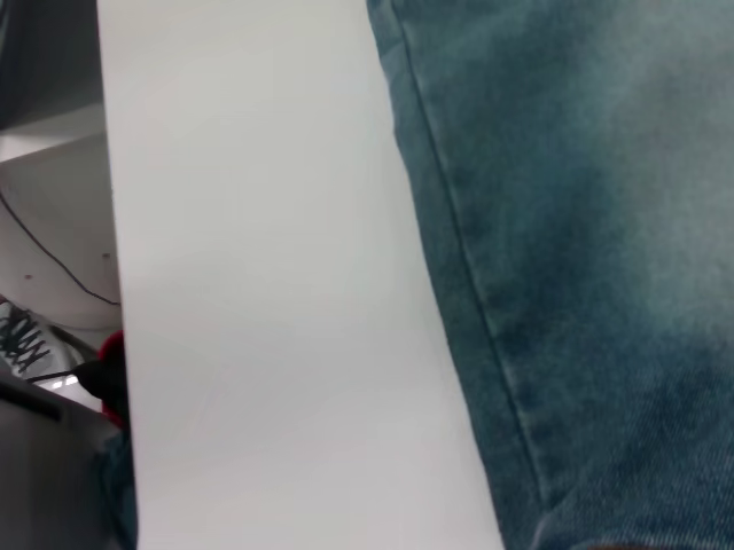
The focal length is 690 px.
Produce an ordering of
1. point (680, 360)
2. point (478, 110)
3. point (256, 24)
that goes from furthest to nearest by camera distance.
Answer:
point (256, 24) → point (478, 110) → point (680, 360)

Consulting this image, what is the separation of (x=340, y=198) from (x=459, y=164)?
0.159 feet

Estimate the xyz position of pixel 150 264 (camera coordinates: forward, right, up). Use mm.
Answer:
(281, -90, 5)

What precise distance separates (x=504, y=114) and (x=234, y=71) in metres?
0.127

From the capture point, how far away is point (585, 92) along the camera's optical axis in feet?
0.852

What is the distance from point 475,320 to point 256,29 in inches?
7.08

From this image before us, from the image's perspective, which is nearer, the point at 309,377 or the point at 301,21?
the point at 309,377

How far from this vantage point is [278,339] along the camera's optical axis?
25.3 cm

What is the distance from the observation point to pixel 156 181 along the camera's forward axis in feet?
0.981

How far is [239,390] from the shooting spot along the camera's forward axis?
24.9 centimetres

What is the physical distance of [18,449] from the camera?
0.569m

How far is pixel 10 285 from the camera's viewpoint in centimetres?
76.6

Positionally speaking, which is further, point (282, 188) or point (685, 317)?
point (282, 188)

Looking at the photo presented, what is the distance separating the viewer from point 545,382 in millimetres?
220

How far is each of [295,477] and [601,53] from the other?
0.191 m

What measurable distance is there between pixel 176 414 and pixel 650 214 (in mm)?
179

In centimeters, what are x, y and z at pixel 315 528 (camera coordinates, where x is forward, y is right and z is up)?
(22.3, -1.9, -8.0)

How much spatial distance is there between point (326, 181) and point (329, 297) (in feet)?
0.167

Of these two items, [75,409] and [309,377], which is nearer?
[309,377]

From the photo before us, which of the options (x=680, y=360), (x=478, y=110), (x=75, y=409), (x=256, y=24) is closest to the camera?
(x=680, y=360)

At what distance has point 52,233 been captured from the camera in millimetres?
704

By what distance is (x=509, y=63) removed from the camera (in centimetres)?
27.4

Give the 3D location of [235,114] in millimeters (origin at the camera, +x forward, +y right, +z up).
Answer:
(304, -61, 71)
